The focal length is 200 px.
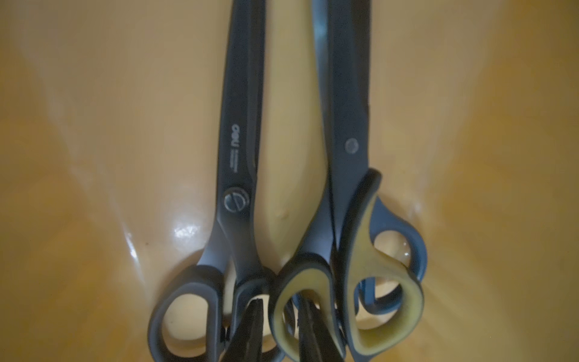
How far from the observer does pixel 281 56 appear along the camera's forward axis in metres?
0.07

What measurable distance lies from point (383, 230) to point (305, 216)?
0.04m

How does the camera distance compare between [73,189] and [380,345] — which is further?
[380,345]

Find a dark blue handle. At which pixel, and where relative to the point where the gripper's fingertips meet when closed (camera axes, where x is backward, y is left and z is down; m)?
[406, 231], offset (-0.001, -0.057, -0.031)

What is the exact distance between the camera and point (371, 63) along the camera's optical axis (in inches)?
2.90

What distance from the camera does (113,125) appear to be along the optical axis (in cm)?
7.0

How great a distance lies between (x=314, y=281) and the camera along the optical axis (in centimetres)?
8.6

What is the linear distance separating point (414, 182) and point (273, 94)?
76mm

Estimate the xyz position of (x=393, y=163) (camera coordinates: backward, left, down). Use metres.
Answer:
(-0.092, -0.050, -0.010)

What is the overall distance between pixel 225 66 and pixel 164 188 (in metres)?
0.05

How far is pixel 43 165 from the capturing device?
66 millimetres

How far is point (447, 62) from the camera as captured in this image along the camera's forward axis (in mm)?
78

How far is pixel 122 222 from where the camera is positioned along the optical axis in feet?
0.27

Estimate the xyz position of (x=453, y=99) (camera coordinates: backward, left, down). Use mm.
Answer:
(-84, -71, -34)

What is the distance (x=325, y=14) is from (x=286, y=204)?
65 mm

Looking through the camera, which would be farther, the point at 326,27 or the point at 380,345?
the point at 380,345

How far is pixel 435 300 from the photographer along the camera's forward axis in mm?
106
